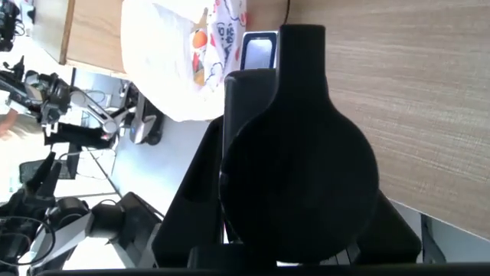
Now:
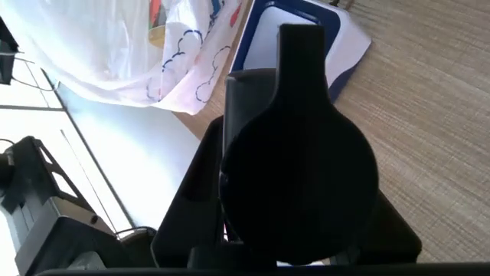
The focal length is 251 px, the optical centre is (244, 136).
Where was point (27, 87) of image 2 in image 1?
[87, 178]
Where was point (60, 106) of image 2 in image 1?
[113, 191]
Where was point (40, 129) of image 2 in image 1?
hidden
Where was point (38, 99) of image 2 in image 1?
[96, 187]
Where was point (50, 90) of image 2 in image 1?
[104, 178]
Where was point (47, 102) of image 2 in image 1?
[103, 188]
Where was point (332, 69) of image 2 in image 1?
hidden
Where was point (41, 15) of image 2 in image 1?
[144, 76]
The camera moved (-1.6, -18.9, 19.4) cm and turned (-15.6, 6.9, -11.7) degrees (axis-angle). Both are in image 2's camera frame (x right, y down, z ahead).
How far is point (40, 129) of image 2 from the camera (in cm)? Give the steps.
Same point in image 1: hidden, so can't triangulate
Estimated depth ≈ 210.1 cm
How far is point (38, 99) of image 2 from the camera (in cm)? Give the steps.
Same point in image 1: (96, 187)
Lens distortion: small
With the camera's turn undone = (96, 187) rotated by (15.6, -6.9, 11.7) degrees = (51, 83)
Disparity in y = 83 - 99 = -16 px
Pixels from centre = 83 - 136 = -53 px
Depth = (focal length × move down - pixels from centre × move ahead) / disparity = (251 × (-18.9) - (-53) × 19.4) / (-16) = (-4743.9 - (-1028.2)) / (-16) = -3715.7 / (-16) = 232.2 cm
